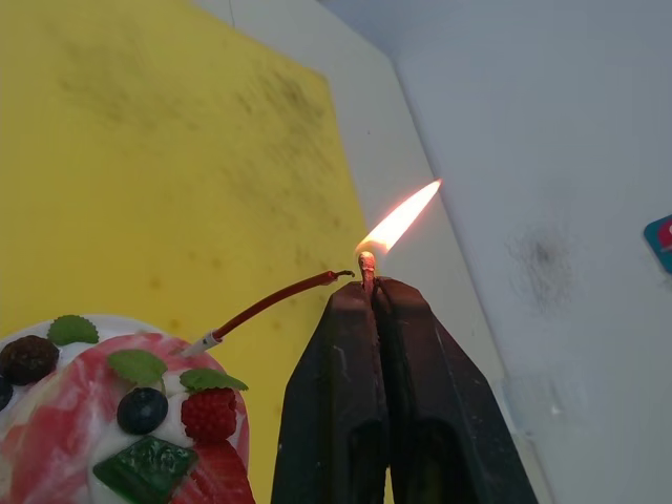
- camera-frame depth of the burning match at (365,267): 11.1 centimeters.
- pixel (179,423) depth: 13.3 centimeters.
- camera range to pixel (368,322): 7.6 centimeters.
